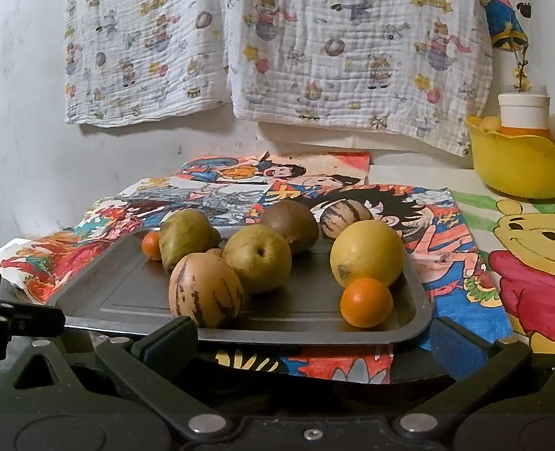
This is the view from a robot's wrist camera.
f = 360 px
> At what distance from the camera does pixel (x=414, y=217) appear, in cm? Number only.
42.0
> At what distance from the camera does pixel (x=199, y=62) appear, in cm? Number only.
65.6
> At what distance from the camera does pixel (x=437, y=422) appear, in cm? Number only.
5.1
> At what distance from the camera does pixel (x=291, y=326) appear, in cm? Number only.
24.8
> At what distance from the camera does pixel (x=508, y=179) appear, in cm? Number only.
43.4
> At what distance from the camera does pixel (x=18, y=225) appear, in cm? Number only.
116.3
